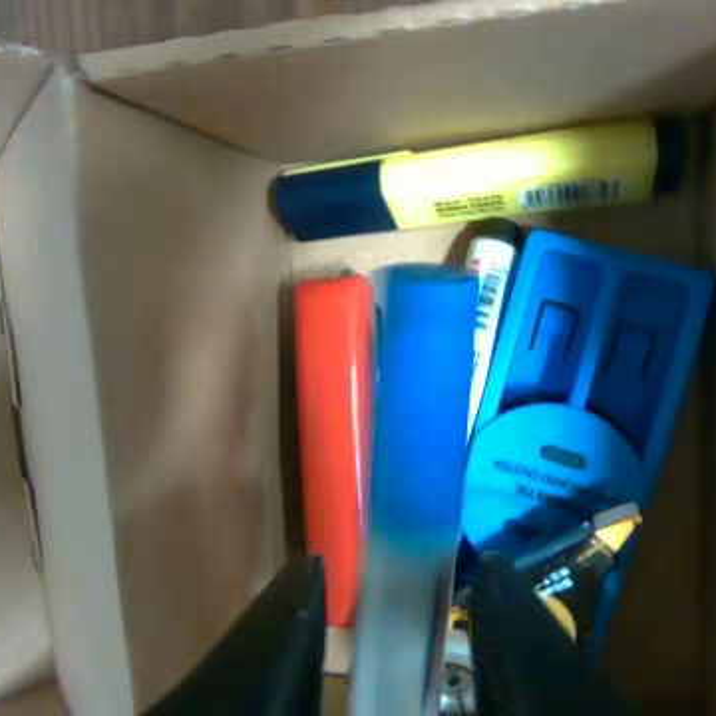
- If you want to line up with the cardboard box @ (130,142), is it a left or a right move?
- left
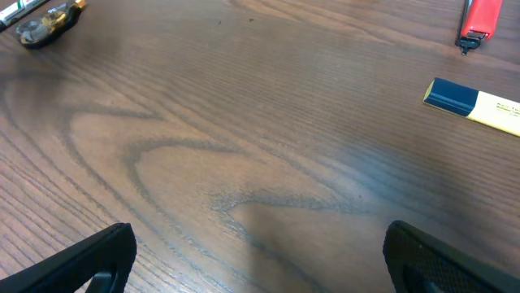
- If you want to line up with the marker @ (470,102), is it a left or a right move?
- right
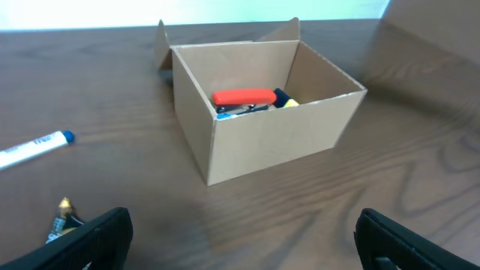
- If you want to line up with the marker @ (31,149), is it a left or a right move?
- left
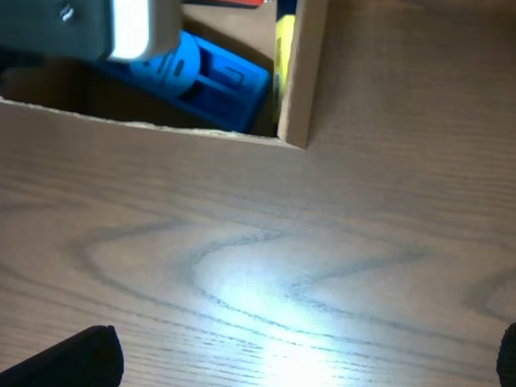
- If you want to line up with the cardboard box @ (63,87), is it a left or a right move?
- left
